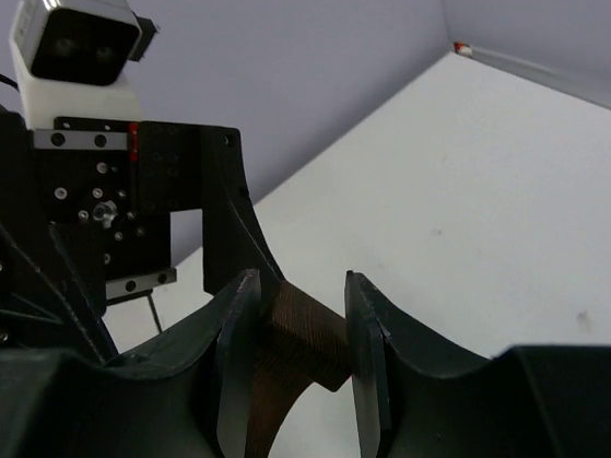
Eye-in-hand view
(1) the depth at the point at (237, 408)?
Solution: 101 mm
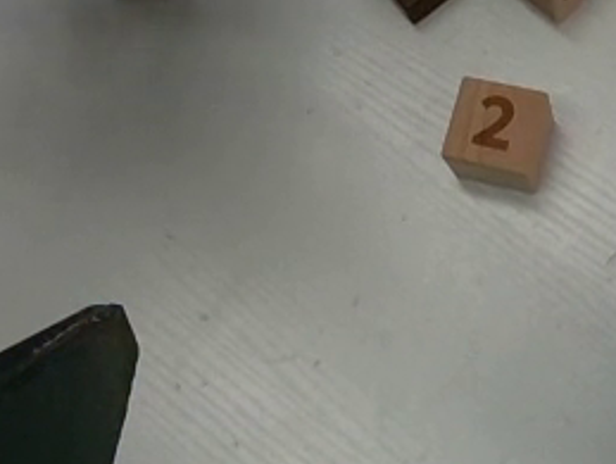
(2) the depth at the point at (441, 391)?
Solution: 330 mm
